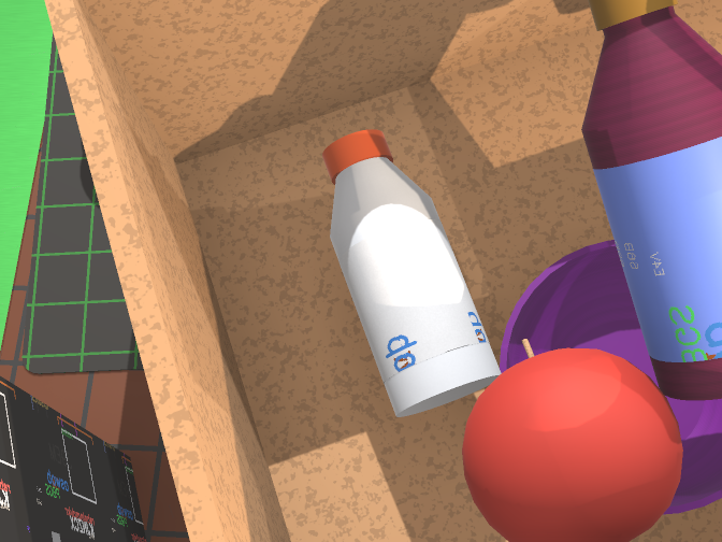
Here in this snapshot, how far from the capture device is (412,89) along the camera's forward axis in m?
0.554

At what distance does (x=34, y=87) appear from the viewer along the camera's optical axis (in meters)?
1.460

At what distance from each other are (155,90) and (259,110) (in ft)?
0.201

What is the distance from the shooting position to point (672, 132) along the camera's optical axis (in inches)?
14.05

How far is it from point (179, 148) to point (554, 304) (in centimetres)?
20.4

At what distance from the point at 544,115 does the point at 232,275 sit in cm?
17.9

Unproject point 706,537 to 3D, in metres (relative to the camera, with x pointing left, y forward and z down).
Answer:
(-0.153, 0.463, 0.118)

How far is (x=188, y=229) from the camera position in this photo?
503 mm

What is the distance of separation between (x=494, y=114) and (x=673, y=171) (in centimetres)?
19.5

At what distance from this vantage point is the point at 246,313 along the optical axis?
519 millimetres

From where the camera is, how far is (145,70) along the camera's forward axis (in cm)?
47.0

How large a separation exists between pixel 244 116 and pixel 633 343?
220 millimetres

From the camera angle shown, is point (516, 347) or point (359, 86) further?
point (359, 86)

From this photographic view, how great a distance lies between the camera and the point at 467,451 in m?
0.398

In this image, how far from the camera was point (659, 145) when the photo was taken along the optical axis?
1.179 ft

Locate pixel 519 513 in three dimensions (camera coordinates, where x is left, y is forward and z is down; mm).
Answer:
(-57, 377, 87)

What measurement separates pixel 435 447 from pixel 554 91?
0.196m

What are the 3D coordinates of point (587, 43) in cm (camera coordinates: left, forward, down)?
(-11.9, 55.5, -12.0)

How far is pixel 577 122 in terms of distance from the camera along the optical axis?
53.9cm
